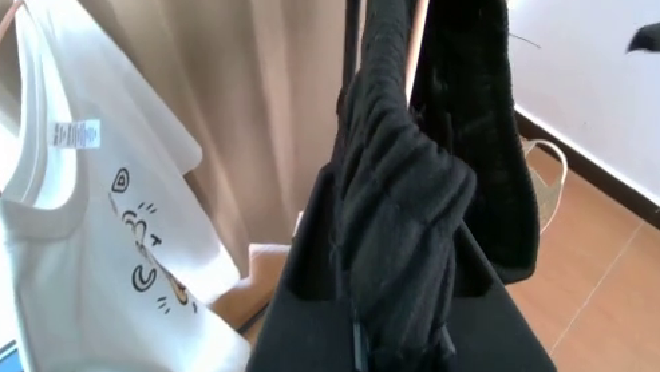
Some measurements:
In camera coordinates, the spot at pixel x=640, y=252 has a depth of 5 ft.
In this image, the depth of the spot at pixel x=629, y=93 is roughly 4 ft.
The 3D distance between the spot at pixel x=158, y=86 and the spot at pixel x=601, y=296 comes to 5 ft.
The spot at pixel x=214, y=299 has a depth from the camera of 3 ft.
